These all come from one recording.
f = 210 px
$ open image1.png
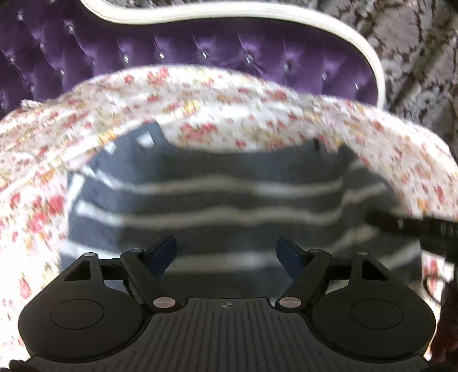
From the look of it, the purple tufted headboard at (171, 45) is 0.387 metres from the camera.
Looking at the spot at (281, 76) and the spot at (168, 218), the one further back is the spot at (281, 76).
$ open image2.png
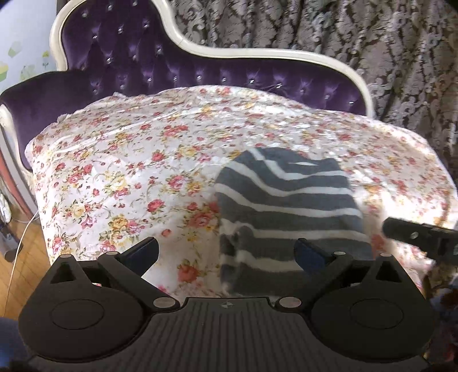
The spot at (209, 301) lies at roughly 0.062 metres from the camera.
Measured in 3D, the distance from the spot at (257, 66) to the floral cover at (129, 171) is 0.593 metres.
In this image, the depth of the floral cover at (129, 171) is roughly 0.333 metres.
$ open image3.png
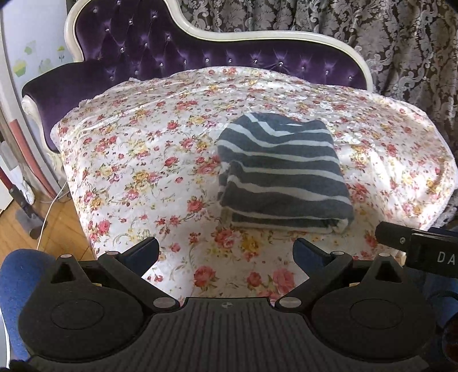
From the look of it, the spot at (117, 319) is 0.048 metres from the camera.
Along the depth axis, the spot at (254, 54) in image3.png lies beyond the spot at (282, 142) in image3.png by 0.374 metres.
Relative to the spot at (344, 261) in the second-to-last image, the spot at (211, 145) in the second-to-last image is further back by 0.297 metres.
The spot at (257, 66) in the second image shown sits 0.661 metres from the camera.
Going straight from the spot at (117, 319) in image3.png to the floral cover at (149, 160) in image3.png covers 0.360 metres.
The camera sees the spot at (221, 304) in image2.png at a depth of 0.061 metres.
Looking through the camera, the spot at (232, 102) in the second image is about 0.596 metres away.
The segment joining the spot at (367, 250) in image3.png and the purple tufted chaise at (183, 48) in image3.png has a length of 0.896 metres.
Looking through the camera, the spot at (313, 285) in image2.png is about 0.069 metres away.
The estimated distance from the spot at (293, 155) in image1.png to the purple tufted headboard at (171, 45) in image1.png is 0.372 metres.
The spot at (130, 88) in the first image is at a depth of 0.367 metres.
